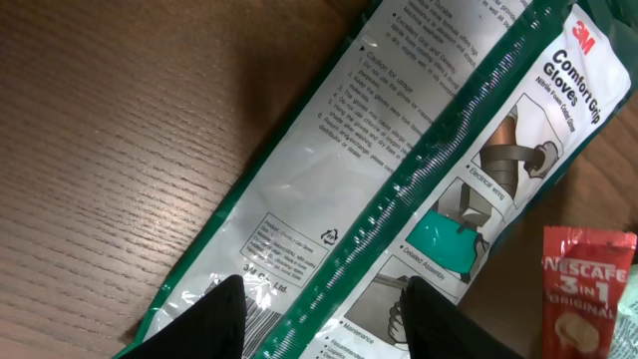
What's the distance to point (474, 172) from the camera position, in millimeters? Number only.

151

From the camera's point of view, is point (35, 124) more than 300mm away? (Y/N)

N

How far is point (210, 178) away from point (35, 124), in millimeters? Number only.

69

How far is point (210, 178) from where the picture was taken, in millimeters? Number only.

145

